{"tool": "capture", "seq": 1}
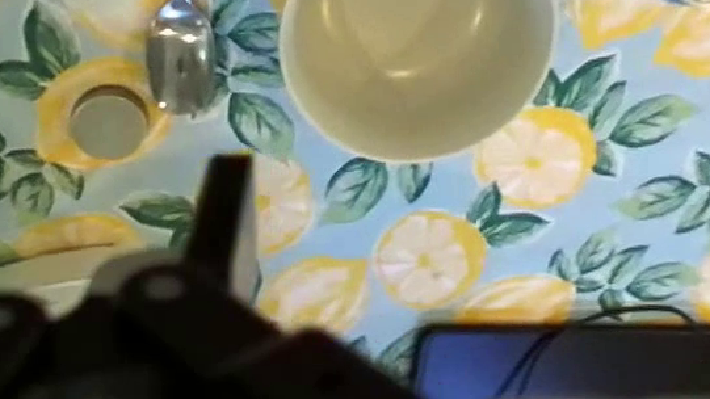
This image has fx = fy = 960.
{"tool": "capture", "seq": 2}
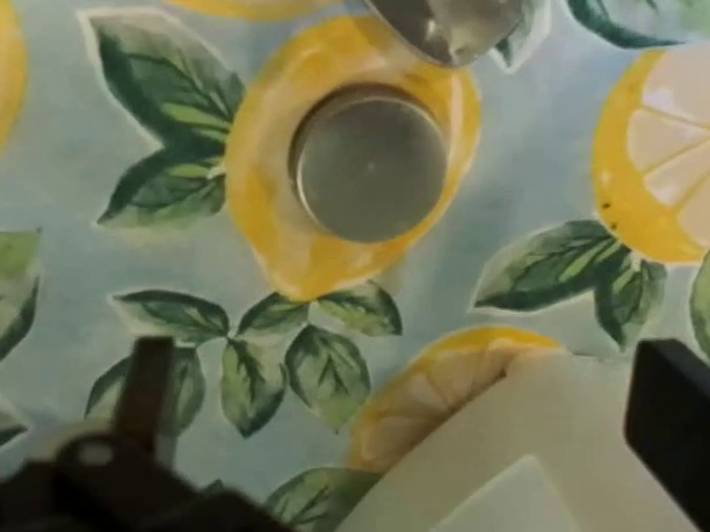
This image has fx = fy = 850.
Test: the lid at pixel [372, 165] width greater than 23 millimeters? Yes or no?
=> Yes.
